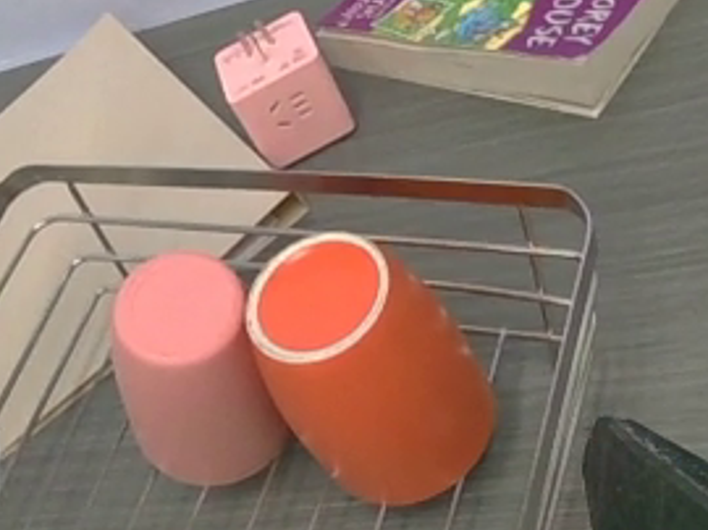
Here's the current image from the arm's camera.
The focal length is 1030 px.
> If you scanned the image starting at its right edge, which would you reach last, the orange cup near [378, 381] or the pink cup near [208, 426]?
the pink cup
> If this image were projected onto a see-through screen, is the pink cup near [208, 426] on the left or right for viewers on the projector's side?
left
